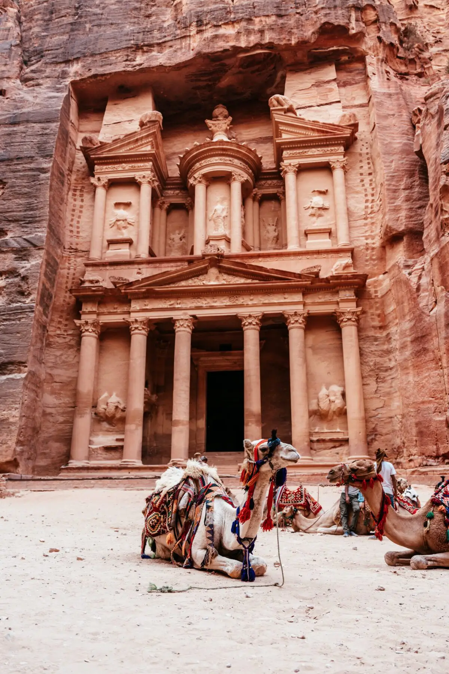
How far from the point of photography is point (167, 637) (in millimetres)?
3779

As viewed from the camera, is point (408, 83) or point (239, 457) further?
point (408, 83)

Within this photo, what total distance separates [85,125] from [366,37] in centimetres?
1306

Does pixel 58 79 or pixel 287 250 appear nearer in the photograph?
pixel 287 250

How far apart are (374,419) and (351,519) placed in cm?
1007

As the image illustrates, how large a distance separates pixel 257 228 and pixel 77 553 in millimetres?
19301

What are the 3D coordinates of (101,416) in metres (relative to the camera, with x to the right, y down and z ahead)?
(-4.34, 2.81, 20.20)

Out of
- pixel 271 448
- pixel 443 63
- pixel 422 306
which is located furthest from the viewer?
pixel 443 63

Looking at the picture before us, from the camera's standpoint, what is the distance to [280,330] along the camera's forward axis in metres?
22.3

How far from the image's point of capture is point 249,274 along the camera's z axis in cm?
2023

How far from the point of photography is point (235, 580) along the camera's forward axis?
5531 mm

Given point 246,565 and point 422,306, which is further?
point 422,306

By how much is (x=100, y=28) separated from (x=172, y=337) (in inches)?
590

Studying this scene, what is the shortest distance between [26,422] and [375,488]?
48.4ft

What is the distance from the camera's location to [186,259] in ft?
71.2

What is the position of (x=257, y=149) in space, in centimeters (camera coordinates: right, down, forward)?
(154, -862, 2627)

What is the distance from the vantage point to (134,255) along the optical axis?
22672mm

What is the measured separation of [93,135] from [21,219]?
23.0 feet

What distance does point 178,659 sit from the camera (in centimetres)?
341

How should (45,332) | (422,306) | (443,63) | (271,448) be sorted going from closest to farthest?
(271,448)
(422,306)
(45,332)
(443,63)

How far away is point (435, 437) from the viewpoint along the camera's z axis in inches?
642

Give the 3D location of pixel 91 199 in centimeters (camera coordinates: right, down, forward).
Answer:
(-569, -591, 2447)

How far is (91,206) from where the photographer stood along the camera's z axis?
79.8 feet
